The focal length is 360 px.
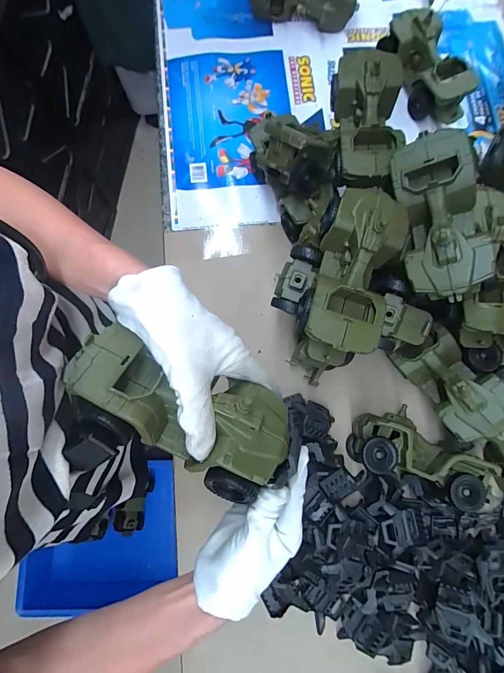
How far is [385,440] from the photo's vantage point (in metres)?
0.445

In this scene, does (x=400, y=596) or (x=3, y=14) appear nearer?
(x=400, y=596)

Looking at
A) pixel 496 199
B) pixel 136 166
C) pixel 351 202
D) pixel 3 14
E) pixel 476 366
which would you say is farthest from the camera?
pixel 136 166

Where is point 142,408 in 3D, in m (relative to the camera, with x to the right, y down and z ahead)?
(-0.082, 0.053, 0.265)

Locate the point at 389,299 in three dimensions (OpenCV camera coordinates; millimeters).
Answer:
(162, -44, 422)

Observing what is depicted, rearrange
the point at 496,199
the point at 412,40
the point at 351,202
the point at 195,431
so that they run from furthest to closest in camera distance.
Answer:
the point at 412,40 → the point at 496,199 → the point at 351,202 → the point at 195,431

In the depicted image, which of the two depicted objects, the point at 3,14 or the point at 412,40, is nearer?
the point at 412,40

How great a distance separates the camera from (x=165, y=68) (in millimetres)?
618

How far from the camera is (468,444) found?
0.439m

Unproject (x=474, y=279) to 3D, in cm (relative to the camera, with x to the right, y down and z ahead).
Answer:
(22.1, -5.7, 35.5)

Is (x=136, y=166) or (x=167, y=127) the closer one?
(x=167, y=127)

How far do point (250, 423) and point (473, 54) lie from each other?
77.2 centimetres

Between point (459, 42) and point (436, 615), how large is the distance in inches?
35.57

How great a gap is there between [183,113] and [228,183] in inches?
5.95

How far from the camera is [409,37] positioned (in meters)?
0.563

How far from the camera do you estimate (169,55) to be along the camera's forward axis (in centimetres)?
62.1

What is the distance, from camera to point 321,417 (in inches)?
19.30

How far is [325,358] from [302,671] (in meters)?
0.451

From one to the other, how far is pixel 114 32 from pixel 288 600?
1.386m

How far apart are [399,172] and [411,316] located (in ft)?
0.539

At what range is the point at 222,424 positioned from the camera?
274mm

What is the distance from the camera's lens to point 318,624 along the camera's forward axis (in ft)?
1.540

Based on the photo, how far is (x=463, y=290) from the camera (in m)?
0.360
